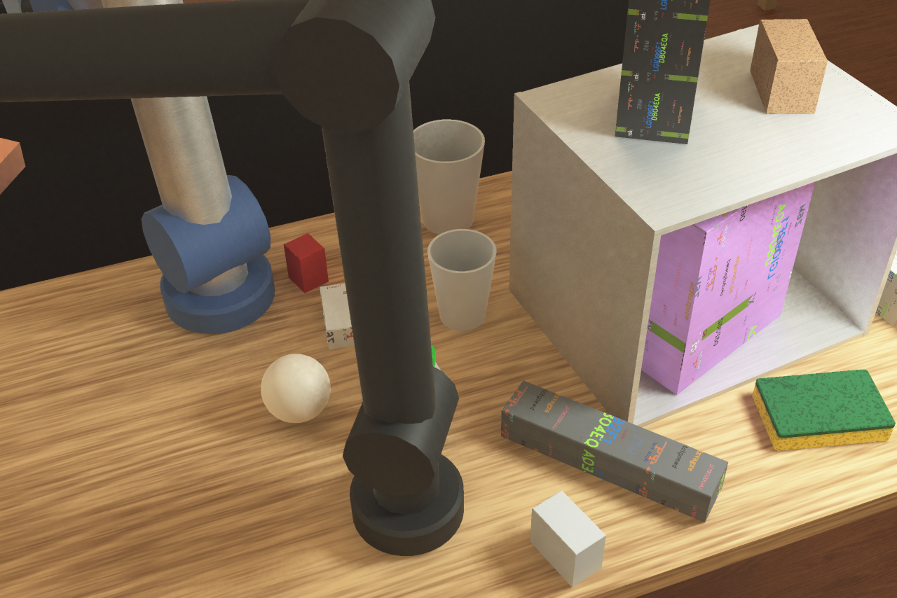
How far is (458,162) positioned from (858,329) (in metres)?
0.46

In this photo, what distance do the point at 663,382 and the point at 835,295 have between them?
23.0 cm

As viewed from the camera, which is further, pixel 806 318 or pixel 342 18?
pixel 806 318

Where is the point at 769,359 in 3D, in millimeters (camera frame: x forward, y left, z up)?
(1099, -325, -62)

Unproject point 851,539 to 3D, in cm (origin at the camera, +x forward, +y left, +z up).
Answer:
(195.0, -72.5, -43.4)

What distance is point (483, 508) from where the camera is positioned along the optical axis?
0.98 metres

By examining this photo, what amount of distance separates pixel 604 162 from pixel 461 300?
240 mm

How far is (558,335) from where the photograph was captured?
111.0 centimetres

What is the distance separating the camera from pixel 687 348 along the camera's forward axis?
3.356 ft

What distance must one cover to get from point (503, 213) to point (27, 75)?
0.69m

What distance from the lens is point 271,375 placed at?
1.02m

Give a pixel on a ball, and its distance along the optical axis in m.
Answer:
(296, 388), 1.012 m

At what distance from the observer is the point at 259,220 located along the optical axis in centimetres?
111.2

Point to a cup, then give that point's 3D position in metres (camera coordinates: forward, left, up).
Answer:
(448, 179), at (1.199, 0.000, 0.132)

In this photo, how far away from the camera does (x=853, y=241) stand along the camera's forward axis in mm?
1098

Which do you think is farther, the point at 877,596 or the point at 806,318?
the point at 877,596

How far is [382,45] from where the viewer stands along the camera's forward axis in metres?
0.61

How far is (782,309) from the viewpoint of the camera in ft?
3.78

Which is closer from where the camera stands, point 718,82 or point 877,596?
point 718,82
